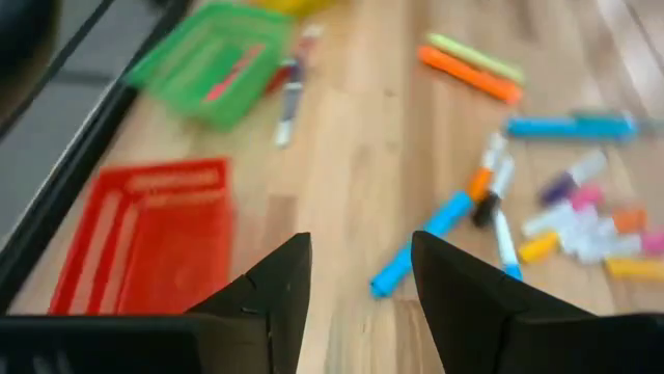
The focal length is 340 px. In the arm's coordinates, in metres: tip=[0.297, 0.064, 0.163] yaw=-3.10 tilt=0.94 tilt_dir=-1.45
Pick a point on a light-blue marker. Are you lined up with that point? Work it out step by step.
Light-blue marker: pixel (458, 208)
Spot straight below the gripper: (374, 342)
Error right in the image ≈ 0.079 m
Error up in the image ≈ 0.105 m
Image right, in the arm's axes = (cos(yaw), sin(yaw)) = (cos(-3.10), sin(-3.10)) = (-0.999, -0.042)
Image up, in the arm's axes = (-sin(yaw), cos(yaw)) = (0.042, -0.999)
Move = error right × image right + error up × image up = 0.079 × (-0.999, -0.042) + 0.105 × (0.042, -0.999) = (-0.075, -0.108) m
New position = tip + move = (0.297, 0.064) + (-0.075, -0.108) = (0.222, -0.044) m
Length of the move = √((-0.075)² + (-0.108)²) = 0.131 m
Lined up (within 0.02 m)? 0.131 ≥ 0.02, so no
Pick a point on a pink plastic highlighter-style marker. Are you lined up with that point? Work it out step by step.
Pink plastic highlighter-style marker: pixel (586, 196)
Spot straight below the gripper: (374, 342)
Error right in the image ≈ 0.199 m
Error up in the image ≈ 0.117 m
Image right, in the arm's axes = (cos(yaw), sin(yaw)) = (cos(-3.10), sin(-3.10)) = (-0.999, -0.042)
Image up, in the arm's axes = (-sin(yaw), cos(yaw)) = (0.042, -0.999)
Move = error right × image right + error up × image up = 0.199 × (-0.999, -0.042) + 0.117 × (0.042, -0.999) = (-0.194, -0.125) m
New position = tip + move = (0.297, 0.064) + (-0.194, -0.125) = (0.103, -0.061) m
Length of the move = √((-0.194)² + (-0.125)²) = 0.231 m
Lined up (within 0.02 m)? 0.231 ≥ 0.02, so no
